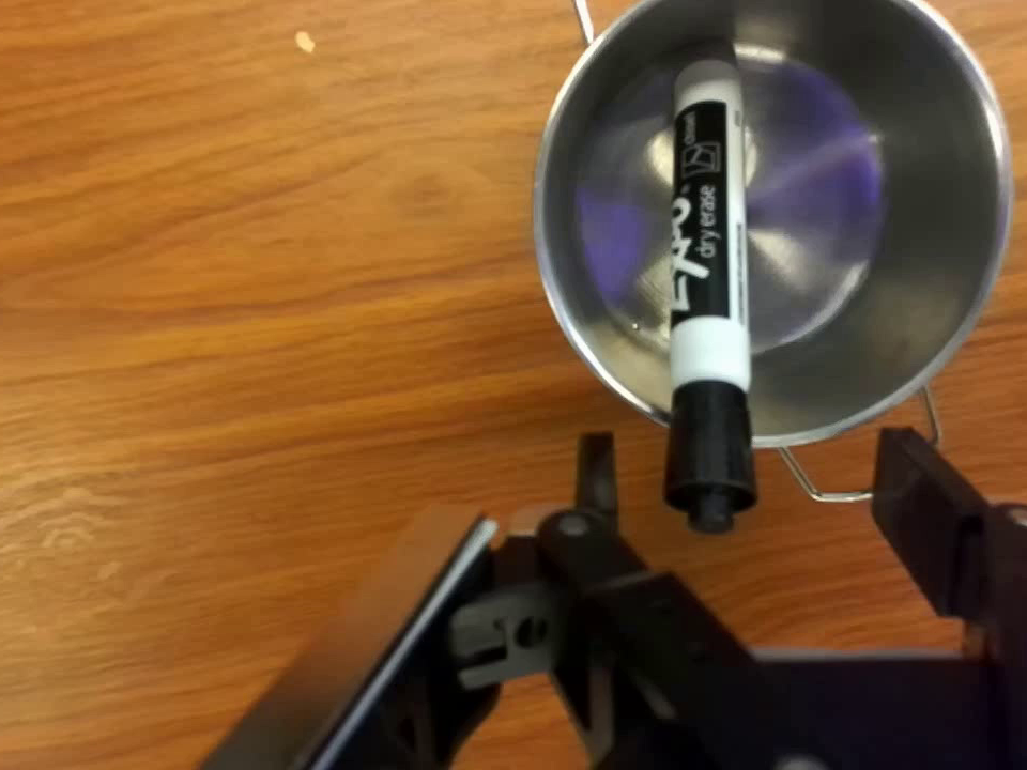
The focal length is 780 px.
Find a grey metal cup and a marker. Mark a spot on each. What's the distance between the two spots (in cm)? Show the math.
Grey metal cup: pixel (941, 204), depth ≈ 17.6 cm
Marker: pixel (709, 226), depth ≈ 16.8 cm
Offset in the image plane ≈ 5.3 cm
Depth offset = 17.6 - 16.8 = 0.8 cm
Distance = √(offset in the image plane² + depth offset²) = √(5.3² + 0.8²) = 5.4 cm
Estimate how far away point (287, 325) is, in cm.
23.3
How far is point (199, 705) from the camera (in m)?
0.267
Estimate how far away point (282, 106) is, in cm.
21.8
